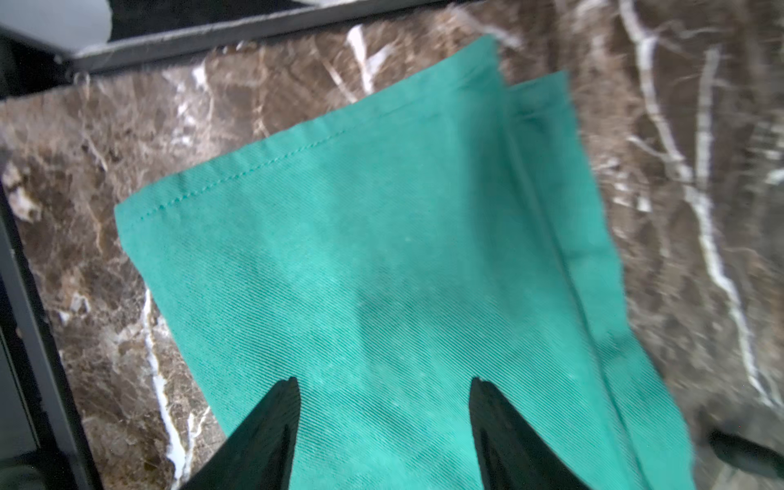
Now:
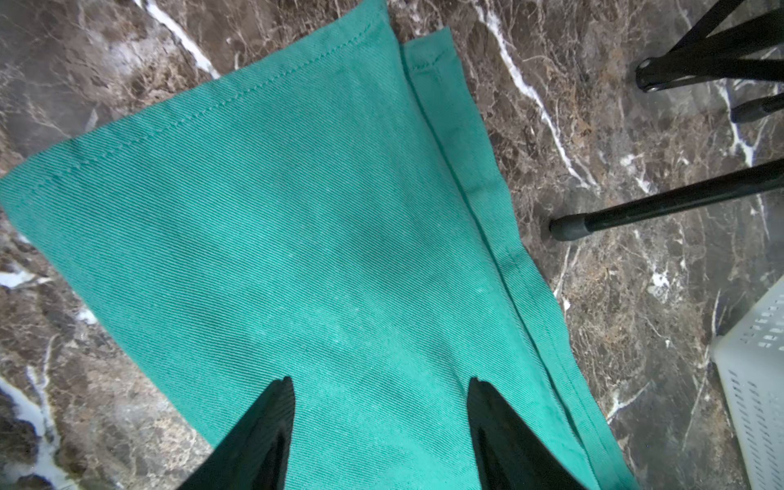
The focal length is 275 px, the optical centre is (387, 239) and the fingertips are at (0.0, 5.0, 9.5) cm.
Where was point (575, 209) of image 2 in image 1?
[749, 427]
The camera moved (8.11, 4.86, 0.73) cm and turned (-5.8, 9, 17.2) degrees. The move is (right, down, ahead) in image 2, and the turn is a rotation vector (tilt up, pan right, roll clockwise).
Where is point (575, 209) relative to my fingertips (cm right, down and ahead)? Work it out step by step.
In image 1: (749, 427)
Lens distortion: small
With the camera's turn undone = (749, 427) rotated by (5.8, -9, -17.2) degrees = (666, 278)
Disparity in x = 666 - 575 = 91 px
Pixels from centre = 666 - 387 = 279 px
Depth = (focal length * move right - pixels from centre * move ahead) / disparity = (275 * 8.11 - 279 * 0.73) / 91 = (2230.25 - 203.67) / 91 = 2026.58 / 91 = 22.3 cm
Right of the camera: about 15.4 cm
Down from the camera: about -2.3 cm
From the fingertips = (right, down, depth) - fingertips = (15.4, -2.3, 22.3) - (0.0, 5.0, 9.5) = (15.4, -7.3, 12.8) cm
Is that point where the fingertips would close? no
